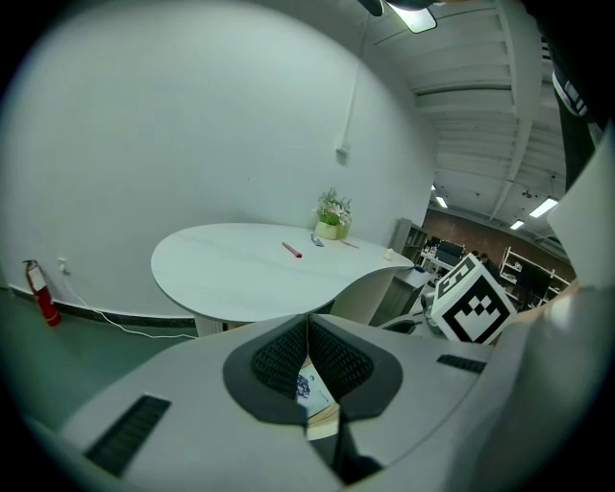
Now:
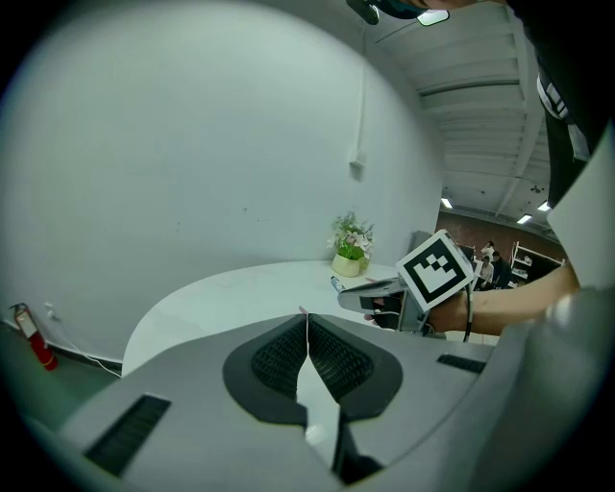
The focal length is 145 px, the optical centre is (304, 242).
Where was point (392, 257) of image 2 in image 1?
[377, 237]
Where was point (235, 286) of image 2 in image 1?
[237, 229]
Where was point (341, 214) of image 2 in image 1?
[325, 191]
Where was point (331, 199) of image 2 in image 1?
[318, 177]
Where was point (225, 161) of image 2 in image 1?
[236, 141]
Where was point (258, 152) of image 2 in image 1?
[261, 136]
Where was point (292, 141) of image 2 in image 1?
[289, 129]
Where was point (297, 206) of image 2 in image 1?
[289, 180]
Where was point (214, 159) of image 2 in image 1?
[228, 139]
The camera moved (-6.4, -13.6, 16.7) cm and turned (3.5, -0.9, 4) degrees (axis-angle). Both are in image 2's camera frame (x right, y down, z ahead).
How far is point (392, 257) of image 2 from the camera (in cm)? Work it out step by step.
Match in image 1: (377, 237)
Lens distortion: too large to triangulate
Estimated depth: about 118.6 cm
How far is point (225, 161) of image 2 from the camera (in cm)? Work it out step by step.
Match in image 1: (236, 141)
Lens distortion: too large to triangulate
Estimated depth: about 45.3 cm
